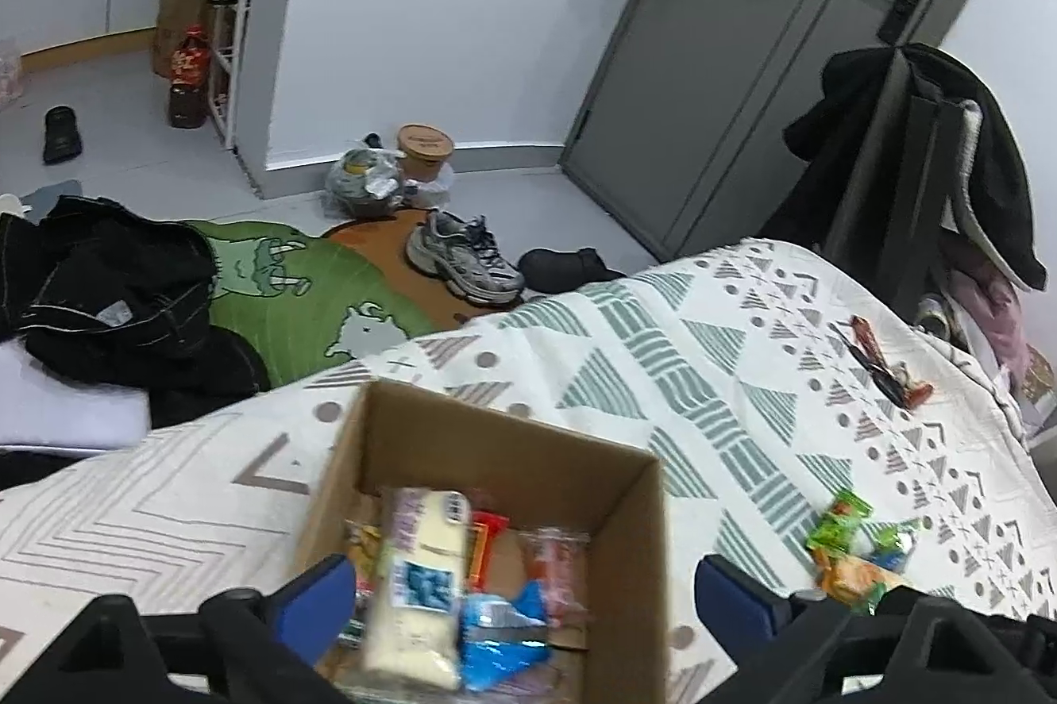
Question: Can you tell me whether the blue packet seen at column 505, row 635 or the sneaker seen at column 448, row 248 is smaller in real life? Return JSON.
Answer: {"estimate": "blue packet"}

Question: The blue packet is the goal: which vertical direction on screen gets the box seen at column 536, row 474 there? Return JSON.
Answer: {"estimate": "down"}

Question: Is the sneaker at a smaller or larger distance from the camera than the blue packet? Say closer or farther. Return JSON.
Answer: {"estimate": "farther"}

Question: Toward the box seen at column 536, row 474, how far does the sneaker seen at column 448, row 248 need to go in each camera direction: left/right, up/down, forward/back? (Unit: millimetres) Count left and down and forward as positive. Return JSON.
Answer: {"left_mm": -160, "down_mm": 369, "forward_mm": -822}

